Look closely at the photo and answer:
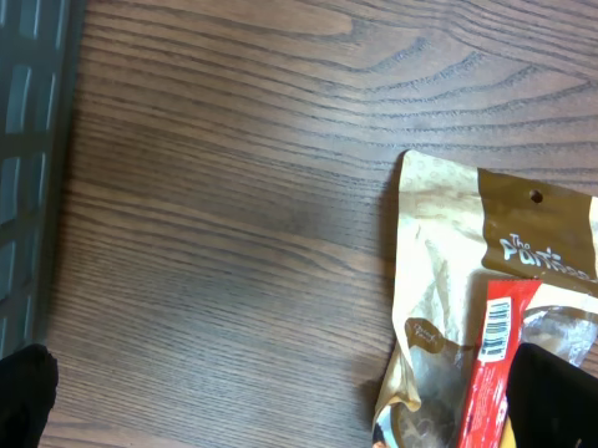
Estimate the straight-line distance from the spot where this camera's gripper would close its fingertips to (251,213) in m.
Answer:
0.15

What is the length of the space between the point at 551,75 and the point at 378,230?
12.6 centimetres

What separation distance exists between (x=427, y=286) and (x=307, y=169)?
0.307 ft

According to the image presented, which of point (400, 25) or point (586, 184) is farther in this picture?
point (586, 184)

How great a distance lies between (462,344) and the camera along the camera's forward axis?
222 millimetres

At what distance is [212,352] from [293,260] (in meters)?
0.08

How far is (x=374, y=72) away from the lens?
8.84 inches

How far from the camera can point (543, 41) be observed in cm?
22.5

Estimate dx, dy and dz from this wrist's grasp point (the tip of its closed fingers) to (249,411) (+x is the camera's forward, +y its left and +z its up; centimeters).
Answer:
(17.2, 2.6, -9.1)

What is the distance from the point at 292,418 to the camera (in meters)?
0.27

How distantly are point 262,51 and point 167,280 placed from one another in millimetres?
145

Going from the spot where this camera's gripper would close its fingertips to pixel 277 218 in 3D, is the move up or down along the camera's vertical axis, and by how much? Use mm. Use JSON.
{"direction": "up", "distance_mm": 37}

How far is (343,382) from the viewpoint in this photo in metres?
0.26

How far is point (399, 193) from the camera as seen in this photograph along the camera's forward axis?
23.1 centimetres

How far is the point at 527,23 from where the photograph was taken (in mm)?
222

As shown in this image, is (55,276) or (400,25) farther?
(55,276)

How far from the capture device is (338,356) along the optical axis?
0.853 ft

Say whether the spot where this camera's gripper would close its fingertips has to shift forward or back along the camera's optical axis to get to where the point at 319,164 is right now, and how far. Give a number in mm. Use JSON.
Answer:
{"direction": "forward", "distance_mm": 139}

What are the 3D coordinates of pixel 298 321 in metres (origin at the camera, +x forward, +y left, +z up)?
(0.254, 0.001, -0.061)

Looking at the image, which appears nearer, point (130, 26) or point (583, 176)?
point (130, 26)

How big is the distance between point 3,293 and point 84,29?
0.14m

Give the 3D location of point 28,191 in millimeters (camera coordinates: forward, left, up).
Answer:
(190, 134, 16)

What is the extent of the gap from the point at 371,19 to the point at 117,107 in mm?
148

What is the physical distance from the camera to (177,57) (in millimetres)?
218

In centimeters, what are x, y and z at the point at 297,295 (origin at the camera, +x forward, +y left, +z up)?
(25.0, 0.2, -4.4)
